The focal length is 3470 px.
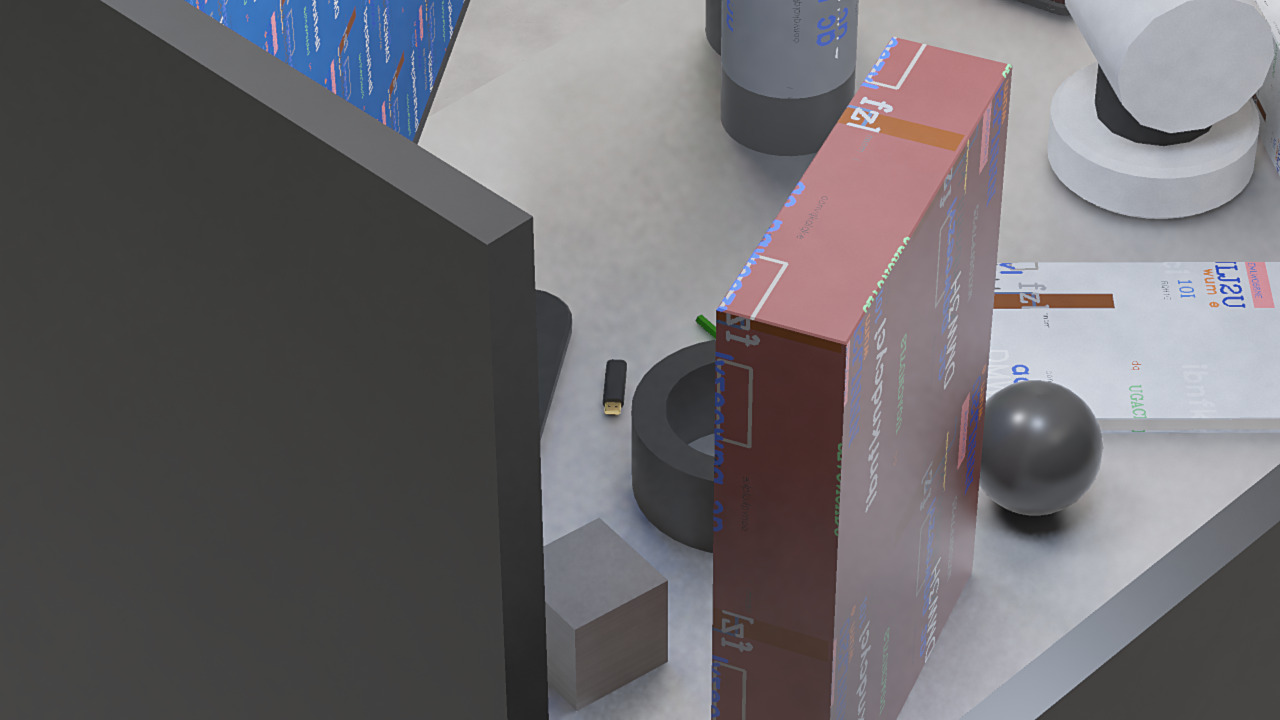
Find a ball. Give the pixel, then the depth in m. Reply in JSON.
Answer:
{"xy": [1038, 447], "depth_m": 1.681}

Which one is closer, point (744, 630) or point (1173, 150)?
point (744, 630)

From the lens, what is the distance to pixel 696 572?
169.6 centimetres

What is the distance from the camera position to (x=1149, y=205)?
189.6cm

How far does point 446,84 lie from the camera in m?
3.40

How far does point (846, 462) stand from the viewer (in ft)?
4.61

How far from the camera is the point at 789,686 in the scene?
149.1 centimetres

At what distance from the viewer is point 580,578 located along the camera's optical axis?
161.6 cm

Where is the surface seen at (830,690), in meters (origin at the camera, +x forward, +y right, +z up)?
(1.482, 0.081, -0.141)

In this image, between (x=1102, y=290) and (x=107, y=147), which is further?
(x=1102, y=290)

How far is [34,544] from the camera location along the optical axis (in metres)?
1.45

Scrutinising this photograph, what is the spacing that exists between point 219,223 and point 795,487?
315 millimetres

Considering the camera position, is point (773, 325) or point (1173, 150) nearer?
point (773, 325)

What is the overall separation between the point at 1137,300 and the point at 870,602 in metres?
0.39

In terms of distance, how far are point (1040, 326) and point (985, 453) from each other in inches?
5.82

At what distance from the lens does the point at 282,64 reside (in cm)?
115.8

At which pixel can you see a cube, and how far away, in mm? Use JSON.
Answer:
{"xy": [601, 614], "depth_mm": 1598}

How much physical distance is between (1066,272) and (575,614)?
0.40 m

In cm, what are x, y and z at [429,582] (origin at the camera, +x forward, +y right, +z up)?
(121.6, -7.4, -7.8)
